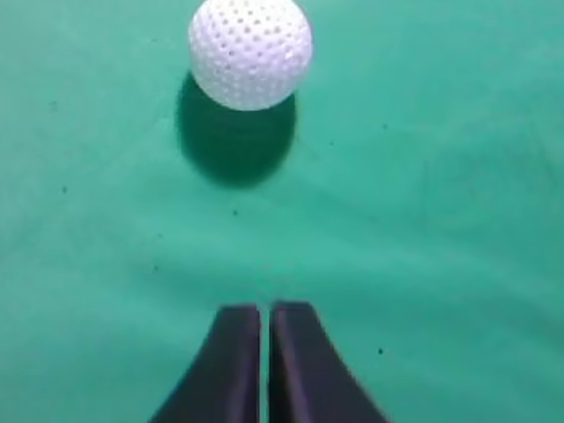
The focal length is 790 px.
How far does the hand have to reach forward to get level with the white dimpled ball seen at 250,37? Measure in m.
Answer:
0.127 metres.
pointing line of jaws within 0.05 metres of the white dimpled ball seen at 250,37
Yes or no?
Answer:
Yes.
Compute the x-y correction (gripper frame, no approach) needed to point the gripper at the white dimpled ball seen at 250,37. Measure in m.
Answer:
0.005 metres left; 0.022 metres up.
